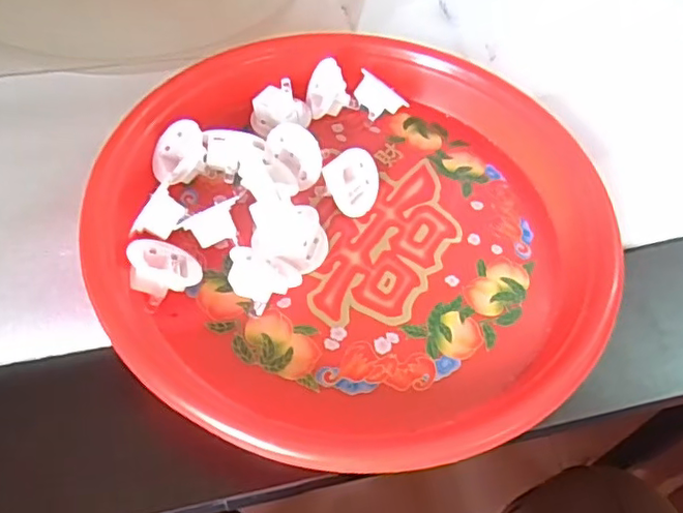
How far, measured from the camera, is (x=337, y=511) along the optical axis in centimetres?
99.1

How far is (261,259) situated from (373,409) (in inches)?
3.28

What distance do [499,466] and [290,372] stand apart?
0.866 m

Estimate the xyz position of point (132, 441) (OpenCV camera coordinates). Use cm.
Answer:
(-8.9, 7.9, 26.4)

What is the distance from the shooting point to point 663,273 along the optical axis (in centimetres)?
31.8

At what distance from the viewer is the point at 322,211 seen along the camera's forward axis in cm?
31.4

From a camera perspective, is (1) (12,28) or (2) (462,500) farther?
(2) (462,500)

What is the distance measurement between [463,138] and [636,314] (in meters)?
0.131

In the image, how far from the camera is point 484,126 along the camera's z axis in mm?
354

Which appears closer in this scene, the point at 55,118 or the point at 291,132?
the point at 291,132

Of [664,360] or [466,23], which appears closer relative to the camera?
[664,360]

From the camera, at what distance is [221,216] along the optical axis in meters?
0.291

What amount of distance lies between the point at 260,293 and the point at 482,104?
0.172 metres

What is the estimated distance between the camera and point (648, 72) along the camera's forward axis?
38.8cm

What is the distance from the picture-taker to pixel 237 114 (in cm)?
34.1

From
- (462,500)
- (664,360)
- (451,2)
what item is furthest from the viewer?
(462,500)

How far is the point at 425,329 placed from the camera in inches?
10.99

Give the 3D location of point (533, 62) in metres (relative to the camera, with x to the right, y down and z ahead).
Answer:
(0.122, -0.123, 0.394)

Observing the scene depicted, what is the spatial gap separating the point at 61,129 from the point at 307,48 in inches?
5.58

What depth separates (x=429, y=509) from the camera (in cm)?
96.5

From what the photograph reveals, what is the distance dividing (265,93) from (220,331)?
0.137 m

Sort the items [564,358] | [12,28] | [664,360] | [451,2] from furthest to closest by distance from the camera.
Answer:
1. [451,2]
2. [12,28]
3. [664,360]
4. [564,358]

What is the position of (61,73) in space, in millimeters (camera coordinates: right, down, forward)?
(-162, -106, 360)
